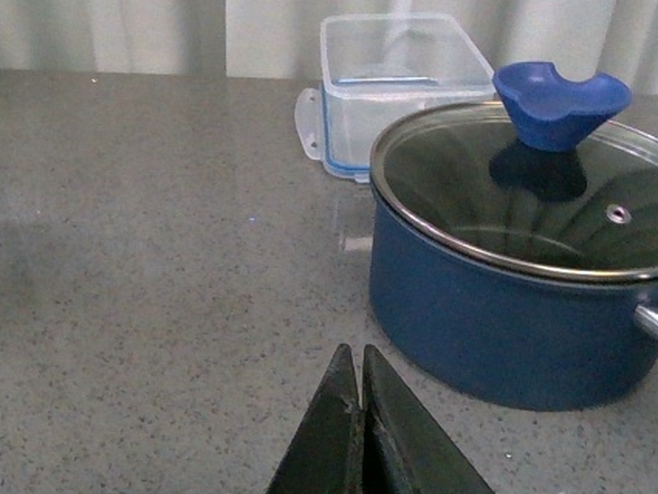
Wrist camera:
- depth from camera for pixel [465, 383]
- about 300 mm
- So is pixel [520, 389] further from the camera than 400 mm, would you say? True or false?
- false
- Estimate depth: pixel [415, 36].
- about 627 mm
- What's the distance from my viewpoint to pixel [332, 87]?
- about 450 mm
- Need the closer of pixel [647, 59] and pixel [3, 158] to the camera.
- pixel [3, 158]
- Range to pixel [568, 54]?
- about 629 mm
